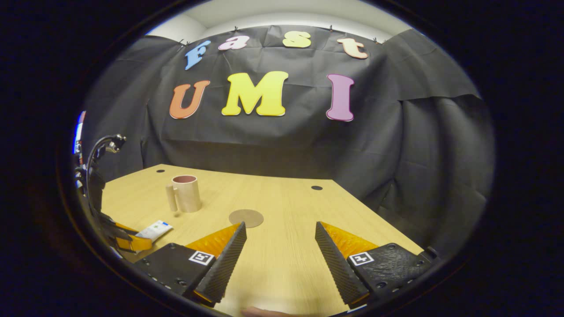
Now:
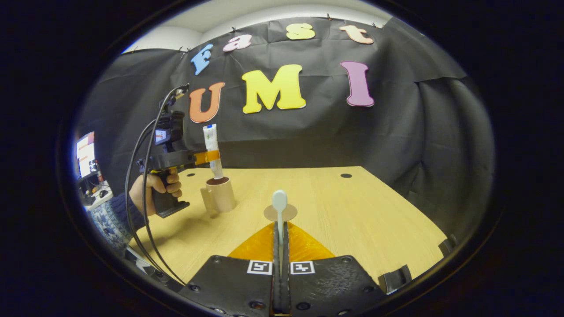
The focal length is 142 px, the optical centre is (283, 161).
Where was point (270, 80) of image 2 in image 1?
[255, 84]
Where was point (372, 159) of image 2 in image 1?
[344, 173]
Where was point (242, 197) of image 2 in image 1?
[208, 199]
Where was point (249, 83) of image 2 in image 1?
[233, 85]
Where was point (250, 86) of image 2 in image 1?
[234, 88]
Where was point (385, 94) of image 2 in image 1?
[365, 111]
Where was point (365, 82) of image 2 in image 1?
[348, 97]
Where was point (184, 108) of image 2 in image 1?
[166, 102]
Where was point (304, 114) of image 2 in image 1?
[282, 122]
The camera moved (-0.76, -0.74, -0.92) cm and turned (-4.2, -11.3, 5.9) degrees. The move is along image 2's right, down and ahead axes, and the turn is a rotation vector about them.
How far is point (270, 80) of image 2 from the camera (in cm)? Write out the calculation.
Match in image 1: (255, 84)
Lens distortion: too large to triangulate
Depth by eye ≈ 69.6 cm
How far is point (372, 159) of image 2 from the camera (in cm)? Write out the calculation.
Match in image 1: (344, 173)
Lens distortion: too large to triangulate
Depth by eye ≈ 66.5 cm
